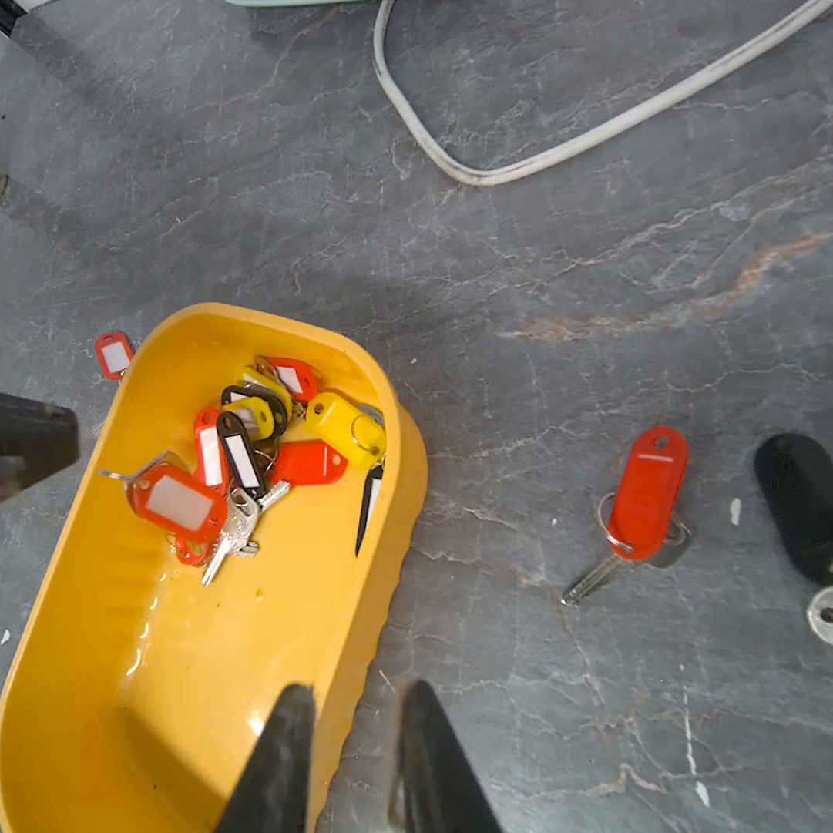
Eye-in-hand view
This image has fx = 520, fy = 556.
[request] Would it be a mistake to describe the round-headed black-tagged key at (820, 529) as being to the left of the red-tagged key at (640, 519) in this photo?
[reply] yes
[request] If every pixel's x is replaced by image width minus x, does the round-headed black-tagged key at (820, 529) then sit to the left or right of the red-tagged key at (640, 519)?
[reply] left
